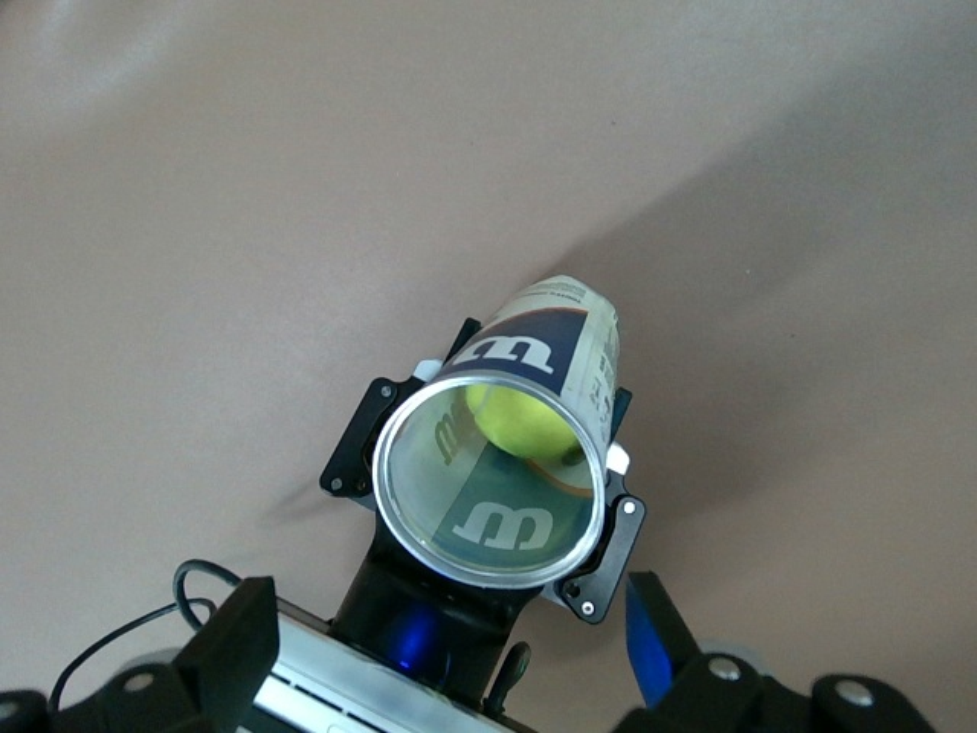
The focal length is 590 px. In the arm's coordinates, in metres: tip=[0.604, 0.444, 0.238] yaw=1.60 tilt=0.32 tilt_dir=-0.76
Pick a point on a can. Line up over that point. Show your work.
Can: pixel (496, 515)
Where the gripper would land: (510, 448)
Error right in the image ≈ 0.001 m
Error up in the image ≈ -0.012 m
Image right, in the arm's axes = (cos(yaw), sin(yaw)) = (cos(1.60), sin(1.60)) = (-0.029, 1.000)
Image up, in the arm's axes = (-sin(yaw), cos(yaw)) = (-1.000, -0.029)
Move = error right × image right + error up × image up = 0.001 × (-0.029, 1.000) + (-0.012) × (-1.000, -0.029) = (0.012, 0.001) m
New position = tip + move = (0.604, 0.444) + (0.012, 0.001) = (0.616, 0.445) m
Distance to move = √(0.012² + 0.001²) = 0.012 m
Lined up before the move (within 0.02 m)? 0.012 < 0.02, so yes
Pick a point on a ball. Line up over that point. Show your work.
Ball: pixel (513, 420)
Where the gripper would land: (510, 448)
Error right in the image ≈ 0.001 m
Error up in the image ≈ 0.012 m
Image right, in the arm's axes = (cos(yaw), sin(yaw)) = (cos(1.60), sin(1.60)) = (-0.029, 1.000)
Image up, in the arm's axes = (-sin(yaw), cos(yaw)) = (-1.000, -0.029)
Move = error right × image right + error up × image up = 0.001 × (-0.029, 1.000) + 0.012 × (-1.000, -0.029) = (-0.012, 0.001) m
New position = tip + move = (0.604, 0.444) + (-0.012, 0.001) = (0.592, 0.445) m
Distance to move = √((-0.012)² + 0.001²) = 0.012 m
Lined up before the move (within 0.02 m)? 0.012 < 0.02, so yes
